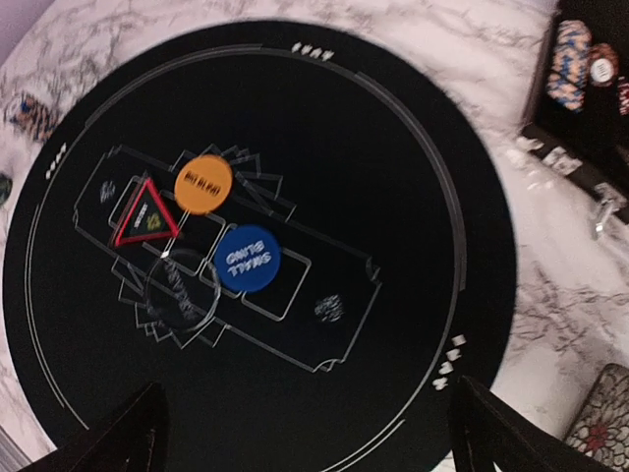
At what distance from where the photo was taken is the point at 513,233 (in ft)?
0.745

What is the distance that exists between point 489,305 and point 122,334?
27.9 cm

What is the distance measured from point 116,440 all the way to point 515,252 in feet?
0.861

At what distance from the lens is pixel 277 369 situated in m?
0.218

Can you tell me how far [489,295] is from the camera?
0.712ft

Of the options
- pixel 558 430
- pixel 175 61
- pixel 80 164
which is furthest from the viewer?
pixel 175 61

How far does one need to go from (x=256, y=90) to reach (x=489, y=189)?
0.215 m

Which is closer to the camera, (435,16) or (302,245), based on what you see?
(302,245)

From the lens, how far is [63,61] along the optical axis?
344 mm

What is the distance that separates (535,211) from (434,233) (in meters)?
0.095

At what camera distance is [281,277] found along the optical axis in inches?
9.26

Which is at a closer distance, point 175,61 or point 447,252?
point 447,252

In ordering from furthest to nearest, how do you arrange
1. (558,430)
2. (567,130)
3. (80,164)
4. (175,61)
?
(175,61), (80,164), (567,130), (558,430)

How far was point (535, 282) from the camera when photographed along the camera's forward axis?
0.715ft

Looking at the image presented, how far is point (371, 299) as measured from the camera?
225 mm

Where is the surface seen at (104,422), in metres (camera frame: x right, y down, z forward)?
(-0.051, 0.048, 0.066)

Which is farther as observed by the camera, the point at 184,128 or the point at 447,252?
the point at 184,128

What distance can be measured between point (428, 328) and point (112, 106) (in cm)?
35.8

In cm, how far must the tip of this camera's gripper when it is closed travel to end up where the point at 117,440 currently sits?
5.6

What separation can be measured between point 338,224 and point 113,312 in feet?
0.630

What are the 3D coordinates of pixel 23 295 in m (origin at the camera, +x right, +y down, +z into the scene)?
(-0.282, 0.061, 0.251)

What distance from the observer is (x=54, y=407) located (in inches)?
8.64

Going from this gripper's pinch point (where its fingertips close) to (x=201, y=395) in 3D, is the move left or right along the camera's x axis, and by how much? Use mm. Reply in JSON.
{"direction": "left", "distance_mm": 76}

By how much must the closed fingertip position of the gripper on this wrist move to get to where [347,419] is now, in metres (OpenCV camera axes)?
(0.027, 0.073, 0.111)

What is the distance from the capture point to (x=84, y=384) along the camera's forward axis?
224mm

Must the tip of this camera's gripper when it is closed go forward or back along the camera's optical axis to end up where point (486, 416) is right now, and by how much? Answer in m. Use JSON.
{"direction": "back", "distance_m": 0.023}

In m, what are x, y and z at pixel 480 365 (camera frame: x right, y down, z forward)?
(0.122, 0.092, 0.204)
